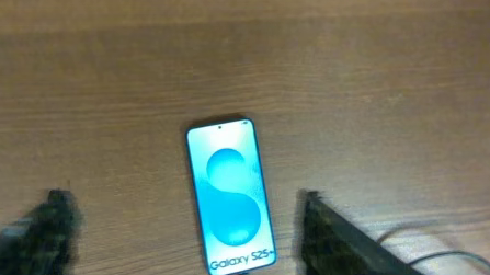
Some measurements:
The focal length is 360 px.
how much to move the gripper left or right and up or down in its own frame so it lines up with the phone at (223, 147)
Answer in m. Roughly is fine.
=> right 0.03 meters / down 0.15 meters
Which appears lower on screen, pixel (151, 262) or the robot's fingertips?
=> pixel (151, 262)
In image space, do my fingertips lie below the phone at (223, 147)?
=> yes
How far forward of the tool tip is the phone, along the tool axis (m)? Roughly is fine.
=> 0.24 meters
